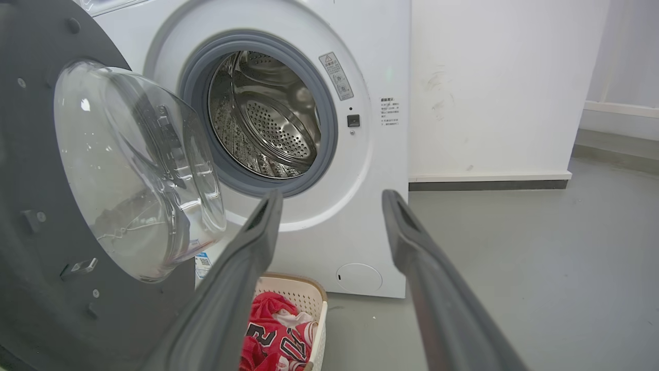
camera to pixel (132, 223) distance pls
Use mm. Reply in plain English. Looking through the camera, pixel (132, 223) is about 262 millimeters away.
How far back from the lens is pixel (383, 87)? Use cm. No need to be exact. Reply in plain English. The z-distance from the camera to pixel (383, 87) is 41 centimeters.
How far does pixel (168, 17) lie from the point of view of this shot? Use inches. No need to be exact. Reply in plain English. From where the picture was taken, pixel (168, 17) is about 17 inches away.
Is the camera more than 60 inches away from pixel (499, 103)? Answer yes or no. No.
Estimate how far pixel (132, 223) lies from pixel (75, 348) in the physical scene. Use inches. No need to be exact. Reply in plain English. The distance of pixel (75, 348) from pixel (132, 223) is about 5 inches.
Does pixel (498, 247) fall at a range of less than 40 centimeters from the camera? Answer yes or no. No.
